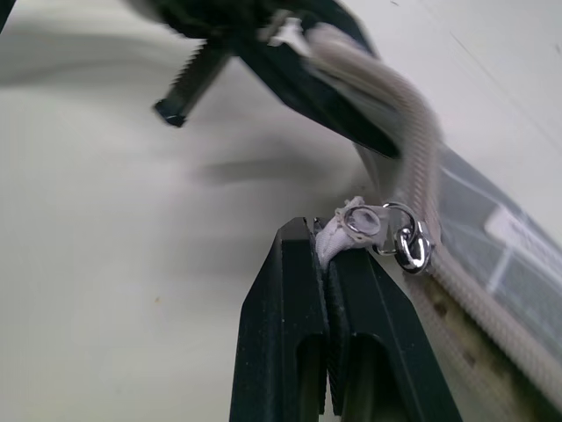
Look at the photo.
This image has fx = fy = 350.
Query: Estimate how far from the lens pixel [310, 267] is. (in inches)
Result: About 2.7 in.
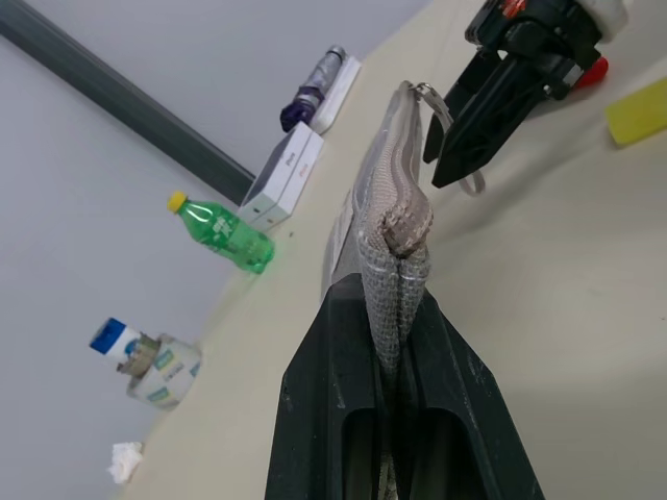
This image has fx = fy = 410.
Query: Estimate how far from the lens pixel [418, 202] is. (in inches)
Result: About 2.6 in.
